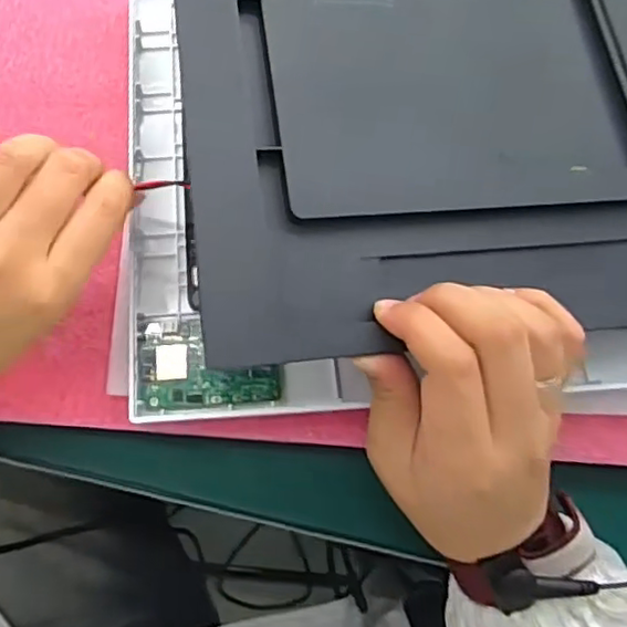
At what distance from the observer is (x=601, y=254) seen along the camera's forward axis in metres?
0.32

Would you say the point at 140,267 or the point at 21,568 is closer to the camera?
the point at 140,267

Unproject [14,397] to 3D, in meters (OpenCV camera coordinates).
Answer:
(-0.145, 0.037, 0.325)

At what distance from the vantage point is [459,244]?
29.7cm

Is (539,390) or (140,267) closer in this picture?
(539,390)

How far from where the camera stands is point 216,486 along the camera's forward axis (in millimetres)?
343

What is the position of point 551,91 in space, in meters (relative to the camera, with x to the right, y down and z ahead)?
(0.113, -0.109, 0.321)

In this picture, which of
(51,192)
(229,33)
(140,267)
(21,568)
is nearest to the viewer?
(51,192)

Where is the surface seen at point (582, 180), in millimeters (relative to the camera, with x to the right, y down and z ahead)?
(121, -64, 314)

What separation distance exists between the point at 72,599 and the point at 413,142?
0.41 metres

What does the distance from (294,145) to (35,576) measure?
0.40 meters

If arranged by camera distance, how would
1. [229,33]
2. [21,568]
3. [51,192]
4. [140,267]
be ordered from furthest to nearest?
[21,568], [140,267], [229,33], [51,192]

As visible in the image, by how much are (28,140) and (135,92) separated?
11.2 cm

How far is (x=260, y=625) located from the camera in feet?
1.74

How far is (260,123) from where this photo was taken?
271 millimetres

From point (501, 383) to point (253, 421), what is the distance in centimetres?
12.9

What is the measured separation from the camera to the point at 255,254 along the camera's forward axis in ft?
0.85

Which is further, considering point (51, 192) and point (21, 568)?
point (21, 568)

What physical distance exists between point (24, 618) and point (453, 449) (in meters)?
0.38

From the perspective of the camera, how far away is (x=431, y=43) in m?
0.30

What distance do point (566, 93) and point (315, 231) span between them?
0.491 feet

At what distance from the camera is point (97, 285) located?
1.103 feet

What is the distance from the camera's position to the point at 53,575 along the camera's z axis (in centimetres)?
51.6
